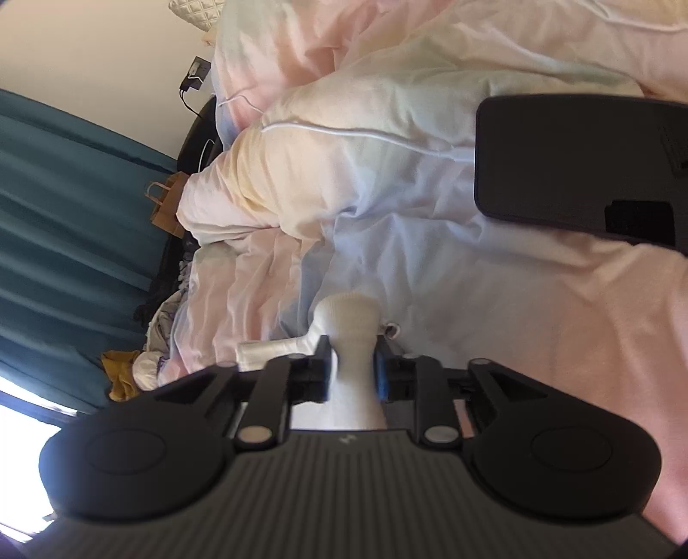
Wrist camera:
The range from the camera to point (287, 242) is 16 inches.
From the viewpoint of this photo, point (252, 243) is 18 inches away.
The depth of point (173, 303) is 41 inches.
From the lens, point (162, 130) is about 54 inches away.
